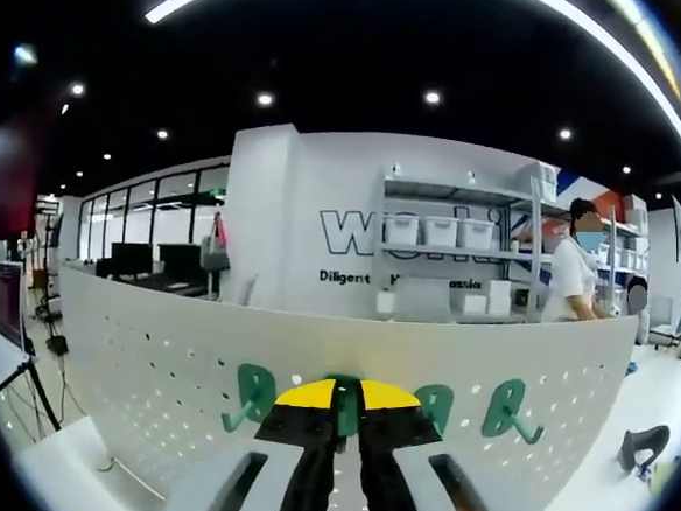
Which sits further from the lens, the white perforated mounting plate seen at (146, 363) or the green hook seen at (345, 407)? the white perforated mounting plate
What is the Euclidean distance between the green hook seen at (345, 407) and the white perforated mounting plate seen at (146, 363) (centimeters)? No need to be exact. around 17 centimeters
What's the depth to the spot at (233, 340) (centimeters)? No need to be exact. around 13 centimeters
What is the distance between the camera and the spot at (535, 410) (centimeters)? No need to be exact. around 10 centimeters
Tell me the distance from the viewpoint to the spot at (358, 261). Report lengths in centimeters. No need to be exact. around 257 centimeters
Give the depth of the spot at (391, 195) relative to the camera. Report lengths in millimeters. around 2399 millimeters
